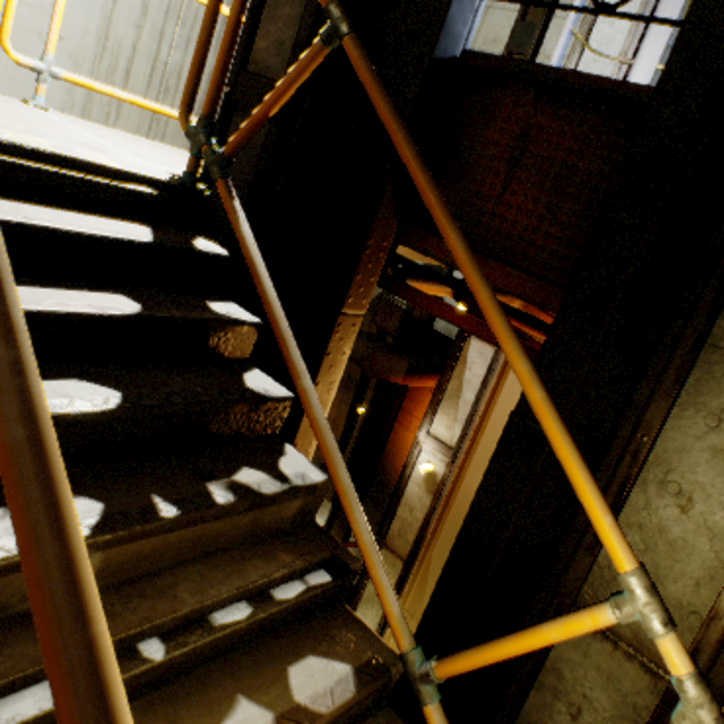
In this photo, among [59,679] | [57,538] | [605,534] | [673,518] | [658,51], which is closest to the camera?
[59,679]

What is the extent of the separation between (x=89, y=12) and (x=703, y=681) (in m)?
9.89

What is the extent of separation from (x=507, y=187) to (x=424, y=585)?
5.73m

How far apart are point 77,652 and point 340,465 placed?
202cm

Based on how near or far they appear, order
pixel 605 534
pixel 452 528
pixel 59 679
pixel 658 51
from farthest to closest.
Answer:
pixel 452 528, pixel 658 51, pixel 605 534, pixel 59 679

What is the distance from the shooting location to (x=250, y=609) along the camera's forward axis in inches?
98.6

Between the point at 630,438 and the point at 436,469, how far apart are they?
5476 mm

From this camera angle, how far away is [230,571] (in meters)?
2.56

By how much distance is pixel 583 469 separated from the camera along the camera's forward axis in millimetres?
2116

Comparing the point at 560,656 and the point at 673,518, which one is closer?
the point at 673,518

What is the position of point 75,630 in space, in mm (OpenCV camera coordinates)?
(-361, 340, 835)

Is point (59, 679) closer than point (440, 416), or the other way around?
point (59, 679)

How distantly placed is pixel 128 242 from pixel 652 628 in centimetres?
266

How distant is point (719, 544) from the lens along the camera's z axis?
2.24 m

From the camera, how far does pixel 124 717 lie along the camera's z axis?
2.70 ft

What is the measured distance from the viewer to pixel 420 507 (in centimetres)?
791

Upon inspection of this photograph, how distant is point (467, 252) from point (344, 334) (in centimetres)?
164

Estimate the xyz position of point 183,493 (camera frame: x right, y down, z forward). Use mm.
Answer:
(-689, 508, 2518)

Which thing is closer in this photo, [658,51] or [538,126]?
[538,126]

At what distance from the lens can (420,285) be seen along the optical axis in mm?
4780

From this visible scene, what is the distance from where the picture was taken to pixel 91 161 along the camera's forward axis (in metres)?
3.20

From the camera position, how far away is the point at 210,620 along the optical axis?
7.82ft

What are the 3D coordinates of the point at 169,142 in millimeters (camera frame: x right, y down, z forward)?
(-3065, -3554, 10116)
